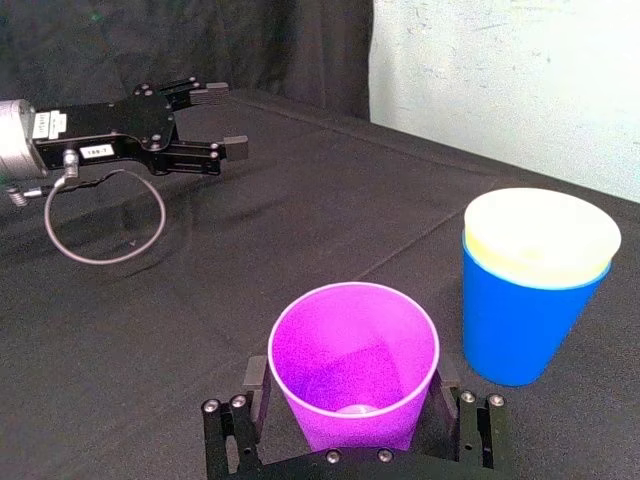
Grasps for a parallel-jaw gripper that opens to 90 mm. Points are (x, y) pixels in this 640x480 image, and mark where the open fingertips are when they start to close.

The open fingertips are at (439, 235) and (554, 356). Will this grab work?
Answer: Yes

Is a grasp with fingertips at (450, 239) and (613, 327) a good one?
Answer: Yes

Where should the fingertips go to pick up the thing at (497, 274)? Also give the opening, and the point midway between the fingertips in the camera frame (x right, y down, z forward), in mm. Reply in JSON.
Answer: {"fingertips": [[438, 251], [625, 299]], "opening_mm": 84, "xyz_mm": [98, 13, 192]}

